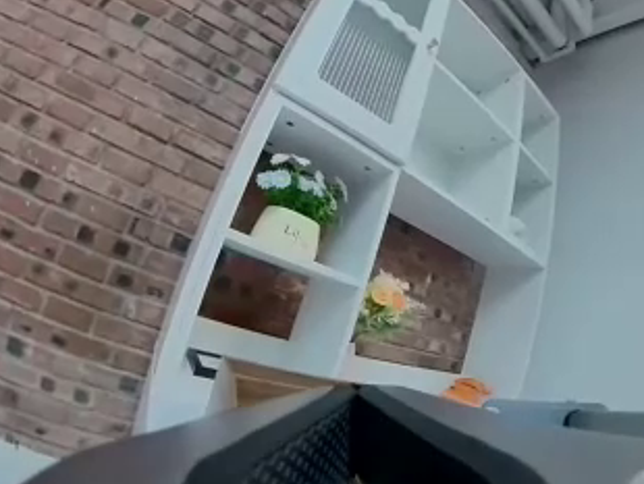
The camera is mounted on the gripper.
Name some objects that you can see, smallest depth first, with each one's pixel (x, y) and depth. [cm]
potted white flower plant: [302, 200]; 57.1 cm
yellow flower bouquet: [387, 306]; 63.7 cm
orange object: [468, 391]; 91.8 cm

